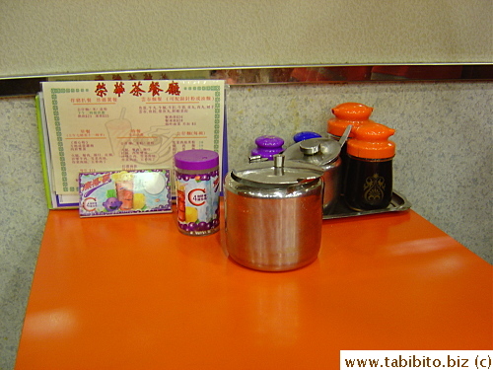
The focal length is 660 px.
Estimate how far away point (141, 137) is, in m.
0.963
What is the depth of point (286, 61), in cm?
98.7
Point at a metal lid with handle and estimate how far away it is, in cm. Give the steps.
Location: (277, 173)
Opposite edges: (231, 176), (322, 171)
Span in pixels = √((322 - 231)² + (176 - 171)²) = 91 px
True span ≈ 11.3 cm
Distance from the camera = focal length · true span / span in pixels = 660 · 11.3 / 91 = 82.0 cm
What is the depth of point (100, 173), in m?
0.957
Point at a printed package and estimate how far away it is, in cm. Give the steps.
Location: (124, 192)
Opposite edges: (80, 195), (170, 189)
Span in pixels = √((170 - 80)² + (195 - 189)²) = 90 px
True span ≈ 13.0 cm
Distance from the camera = focal length · true span / span in pixels = 660 · 13.0 / 90 = 95.3 cm
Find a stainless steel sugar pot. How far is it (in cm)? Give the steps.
Location: (274, 214)
Opposite edges: (264, 270), (284, 157)
Span in pixels = √((284 - 264)² + (270 - 157)²) = 115 px
True span ≈ 13.9 cm
Distance from the camera = focal length · true span / span in pixels = 660 · 13.9 / 115 = 79.8 cm
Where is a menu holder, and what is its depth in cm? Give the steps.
Location: (123, 127)
Opposite edges: (40, 145), (224, 108)
Span in pixels = √((224 - 40)² + (145 - 108)²) = 188 px
True span ≈ 27.2 cm
Distance from the camera = focal length · true span / span in pixels = 660 · 27.2 / 188 = 95.5 cm
